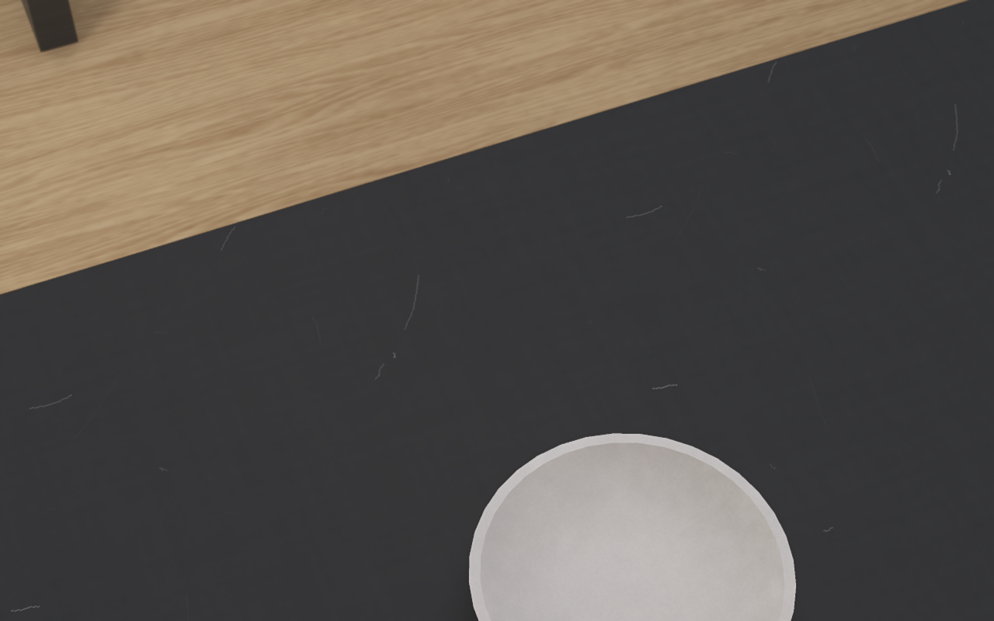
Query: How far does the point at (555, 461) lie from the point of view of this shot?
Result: 0.504 metres
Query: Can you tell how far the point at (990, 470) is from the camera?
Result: 0.529 metres
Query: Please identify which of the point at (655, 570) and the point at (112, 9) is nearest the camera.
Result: The point at (655, 570)
